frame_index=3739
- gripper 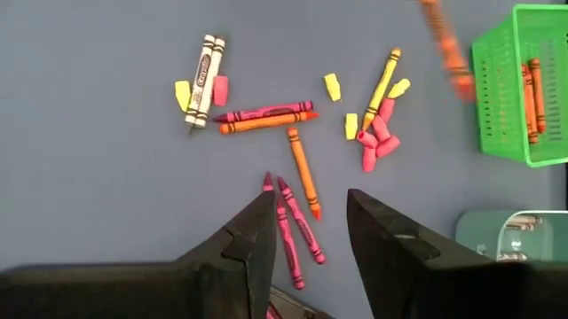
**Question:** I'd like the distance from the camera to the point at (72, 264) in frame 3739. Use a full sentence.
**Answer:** The point at (72, 264) in frame 3739 lies at roughly 0.227 m from the camera.

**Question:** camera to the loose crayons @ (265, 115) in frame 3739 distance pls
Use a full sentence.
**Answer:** From the lens, the loose crayons @ (265, 115) in frame 3739 is about 0.261 m away.

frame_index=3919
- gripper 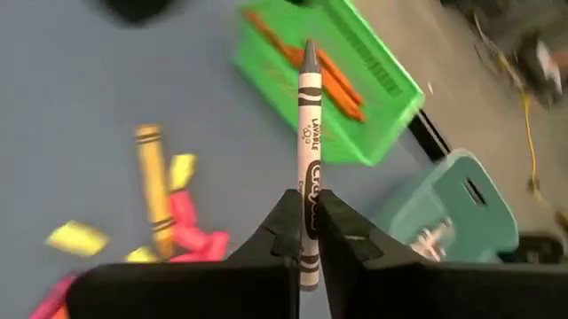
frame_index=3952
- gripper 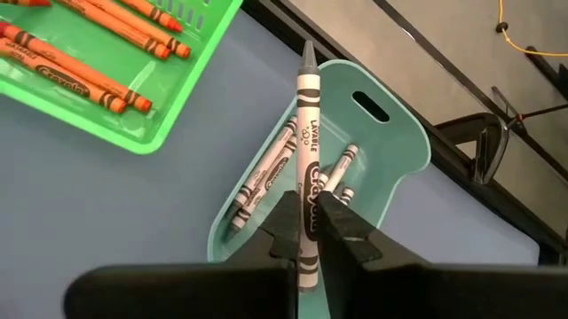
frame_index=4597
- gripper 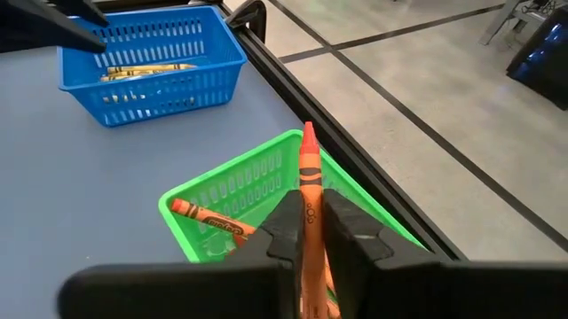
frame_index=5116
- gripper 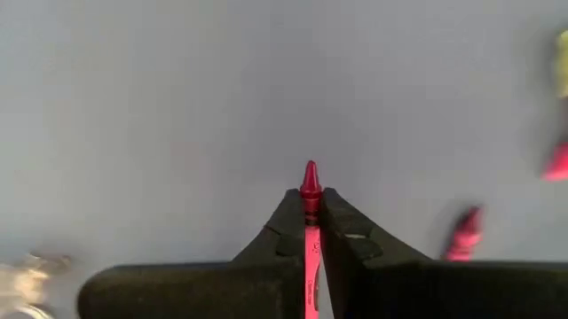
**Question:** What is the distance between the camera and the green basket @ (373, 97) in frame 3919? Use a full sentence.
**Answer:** Along the camera's viewing axis, the green basket @ (373, 97) in frame 3919 is 0.298 m out.

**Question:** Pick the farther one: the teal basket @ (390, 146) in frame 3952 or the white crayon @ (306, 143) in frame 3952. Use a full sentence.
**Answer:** When the teal basket @ (390, 146) in frame 3952 and the white crayon @ (306, 143) in frame 3952 are compared by camera distance, the farther is the teal basket.

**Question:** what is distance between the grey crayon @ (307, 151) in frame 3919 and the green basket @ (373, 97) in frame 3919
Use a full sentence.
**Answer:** In the real scene, the grey crayon @ (307, 151) in frame 3919 and the green basket @ (373, 97) in frame 3919 are separated by 0.224 m, point to point.

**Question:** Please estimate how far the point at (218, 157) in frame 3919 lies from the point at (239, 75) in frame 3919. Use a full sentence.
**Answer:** A string stretched from the point at (218, 157) in frame 3919 to the point at (239, 75) in frame 3919 would measure 0.079 m.

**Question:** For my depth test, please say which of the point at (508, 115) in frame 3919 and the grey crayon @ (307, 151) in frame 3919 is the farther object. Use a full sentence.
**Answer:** Seen from the camera, of the point at (508, 115) in frame 3919 and the grey crayon @ (307, 151) in frame 3919 the further one is the point at (508, 115) in frame 3919.

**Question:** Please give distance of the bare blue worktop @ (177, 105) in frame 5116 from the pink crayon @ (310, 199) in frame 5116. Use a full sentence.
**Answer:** In the real scene, the bare blue worktop @ (177, 105) in frame 5116 and the pink crayon @ (310, 199) in frame 5116 are separated by 0.059 m, point to point.

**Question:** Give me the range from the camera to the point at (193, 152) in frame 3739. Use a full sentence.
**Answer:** The photo places the point at (193, 152) in frame 3739 at a depth of 0.250 m.

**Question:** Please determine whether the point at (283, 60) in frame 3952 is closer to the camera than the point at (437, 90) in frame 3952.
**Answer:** Yep.

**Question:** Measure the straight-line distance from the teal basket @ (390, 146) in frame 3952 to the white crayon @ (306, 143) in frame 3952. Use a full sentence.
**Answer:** In the real scene, the teal basket @ (390, 146) in frame 3952 and the white crayon @ (306, 143) in frame 3952 are separated by 0.140 m, point to point.

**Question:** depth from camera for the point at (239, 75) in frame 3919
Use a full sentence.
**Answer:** The point at (239, 75) in frame 3919 is at a depth of 0.256 m.

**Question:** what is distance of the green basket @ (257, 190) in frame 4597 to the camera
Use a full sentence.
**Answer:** The camera is separated from the green basket @ (257, 190) in frame 4597 by 0.225 m.

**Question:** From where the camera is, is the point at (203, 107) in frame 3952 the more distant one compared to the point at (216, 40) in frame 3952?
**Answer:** Yep.

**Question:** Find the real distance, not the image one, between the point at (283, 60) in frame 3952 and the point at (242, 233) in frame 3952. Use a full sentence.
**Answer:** Going straight from the point at (283, 60) in frame 3952 to the point at (242, 233) in frame 3952 covers 0.138 m.

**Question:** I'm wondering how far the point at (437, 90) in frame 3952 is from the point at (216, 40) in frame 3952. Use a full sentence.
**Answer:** The distance separating the point at (216, 40) in frame 3952 and the point at (437, 90) in frame 3952 is roughly 1.641 m.

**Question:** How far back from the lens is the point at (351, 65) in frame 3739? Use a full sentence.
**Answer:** From the lens, the point at (351, 65) in frame 3739 is about 0.287 m away.

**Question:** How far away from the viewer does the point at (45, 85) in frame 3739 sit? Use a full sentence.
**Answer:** Along the camera's viewing axis, the point at (45, 85) in frame 3739 is 0.224 m out.

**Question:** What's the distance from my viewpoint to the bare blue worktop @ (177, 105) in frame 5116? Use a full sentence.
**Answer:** In camera coordinates, the bare blue worktop @ (177, 105) in frame 5116 has a depth of 0.106 m.

